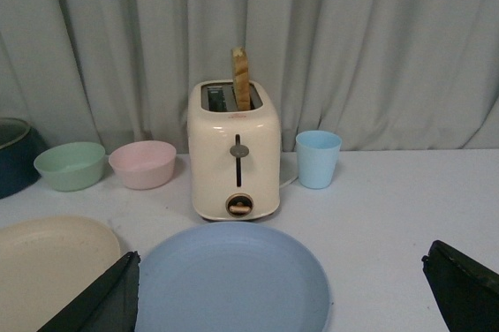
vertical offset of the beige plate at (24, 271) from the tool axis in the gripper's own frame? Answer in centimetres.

Down: 25.4 cm.

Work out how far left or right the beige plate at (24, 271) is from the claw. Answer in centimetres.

Left: 27.8 cm.

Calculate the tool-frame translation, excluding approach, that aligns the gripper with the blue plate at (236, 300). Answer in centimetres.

Left: 1.3 cm, down: 25.6 cm.

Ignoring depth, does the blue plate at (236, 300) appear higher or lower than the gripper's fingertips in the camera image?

Lower.

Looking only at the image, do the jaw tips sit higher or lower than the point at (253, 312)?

Higher.

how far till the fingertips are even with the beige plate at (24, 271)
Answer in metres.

0.240 m.

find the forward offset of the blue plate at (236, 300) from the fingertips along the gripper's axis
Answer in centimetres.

20.0 cm.

